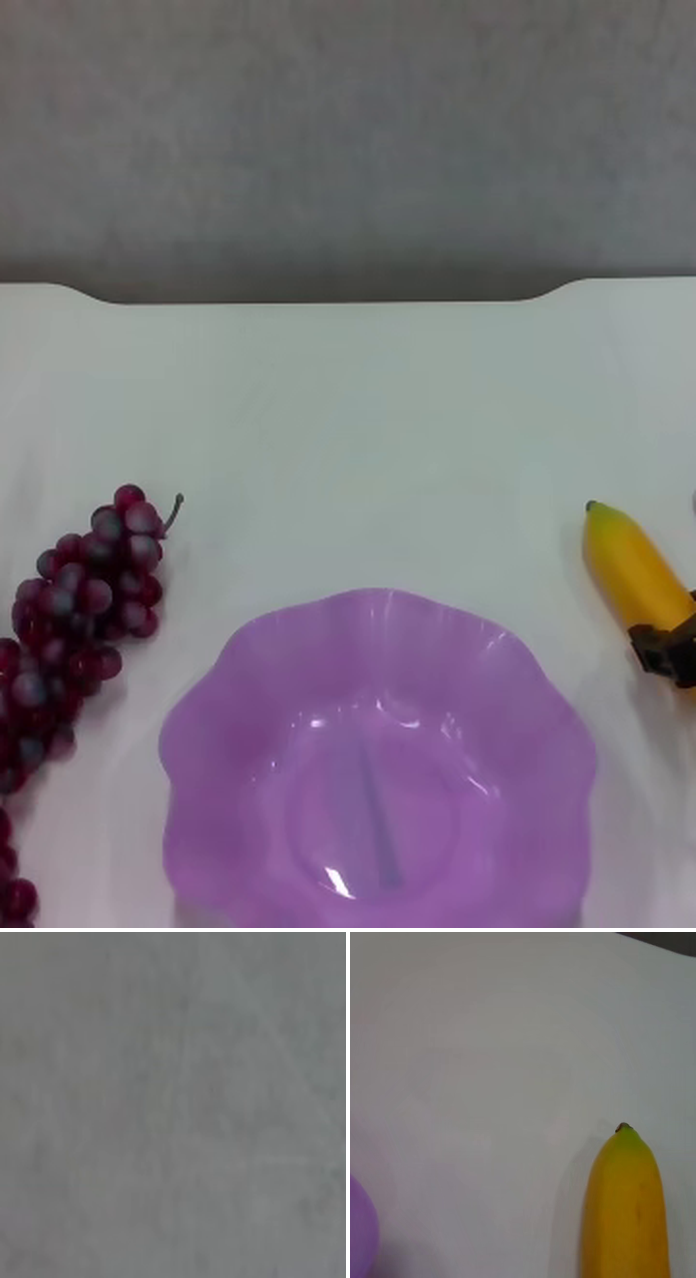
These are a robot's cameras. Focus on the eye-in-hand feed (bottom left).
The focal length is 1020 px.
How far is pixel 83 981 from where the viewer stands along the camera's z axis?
44.4 cm

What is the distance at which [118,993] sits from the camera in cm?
44.7

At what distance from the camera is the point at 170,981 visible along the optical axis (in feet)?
1.475

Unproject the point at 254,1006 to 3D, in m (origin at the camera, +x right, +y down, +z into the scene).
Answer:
(0.036, -0.044, 0.457)

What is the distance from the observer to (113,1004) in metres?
0.448

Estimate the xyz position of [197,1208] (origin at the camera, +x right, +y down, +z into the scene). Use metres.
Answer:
(0.011, 0.047, 0.471)

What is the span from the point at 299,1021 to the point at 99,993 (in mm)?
90

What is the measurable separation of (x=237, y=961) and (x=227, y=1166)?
9.3cm

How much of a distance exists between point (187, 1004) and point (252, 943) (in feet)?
0.129

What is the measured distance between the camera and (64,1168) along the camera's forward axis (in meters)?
0.459

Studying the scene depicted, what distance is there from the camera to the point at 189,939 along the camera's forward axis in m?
0.447

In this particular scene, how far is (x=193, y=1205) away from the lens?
47.1 cm

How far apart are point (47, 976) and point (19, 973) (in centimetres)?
1.2

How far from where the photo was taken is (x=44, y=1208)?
1.513 feet

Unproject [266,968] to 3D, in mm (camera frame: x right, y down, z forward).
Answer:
(41, -61, 454)

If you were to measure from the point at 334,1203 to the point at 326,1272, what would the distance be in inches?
1.30

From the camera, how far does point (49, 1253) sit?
0.465 meters

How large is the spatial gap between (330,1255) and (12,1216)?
148mm
